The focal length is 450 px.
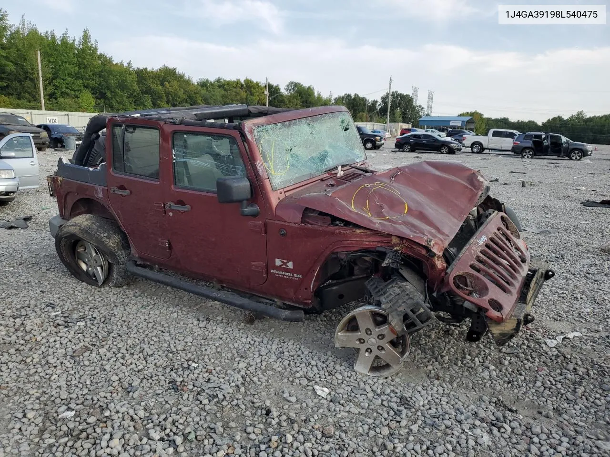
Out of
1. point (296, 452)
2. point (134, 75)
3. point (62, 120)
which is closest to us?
point (296, 452)

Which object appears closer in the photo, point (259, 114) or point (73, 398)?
point (73, 398)

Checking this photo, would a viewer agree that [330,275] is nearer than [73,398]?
No

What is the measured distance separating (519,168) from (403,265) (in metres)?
18.1

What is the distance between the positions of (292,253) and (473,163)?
1955cm

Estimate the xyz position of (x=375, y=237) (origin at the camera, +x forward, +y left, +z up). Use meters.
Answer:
(3.28, -0.52, -0.07)

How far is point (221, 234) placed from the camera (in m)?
3.96

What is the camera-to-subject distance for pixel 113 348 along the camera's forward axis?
386 centimetres

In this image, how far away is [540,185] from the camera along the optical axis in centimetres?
1373

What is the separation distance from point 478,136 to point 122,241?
93.8 ft

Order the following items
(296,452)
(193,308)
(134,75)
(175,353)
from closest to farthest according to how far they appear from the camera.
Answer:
1. (296,452)
2. (175,353)
3. (193,308)
4. (134,75)

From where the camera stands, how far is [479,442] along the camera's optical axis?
2.76 meters

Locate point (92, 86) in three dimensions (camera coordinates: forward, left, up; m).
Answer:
(58.28, 27.67, 18.54)

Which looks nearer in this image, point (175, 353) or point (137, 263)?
point (175, 353)

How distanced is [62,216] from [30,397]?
9.45ft

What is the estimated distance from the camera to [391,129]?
6184 centimetres

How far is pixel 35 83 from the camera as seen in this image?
49406 millimetres

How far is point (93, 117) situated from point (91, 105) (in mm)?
55617

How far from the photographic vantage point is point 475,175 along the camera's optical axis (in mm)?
4289

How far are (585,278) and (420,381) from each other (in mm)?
3292

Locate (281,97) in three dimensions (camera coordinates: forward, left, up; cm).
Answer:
(7675, 397, 2245)

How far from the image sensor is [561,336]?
401cm

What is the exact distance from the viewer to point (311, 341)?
3.96m
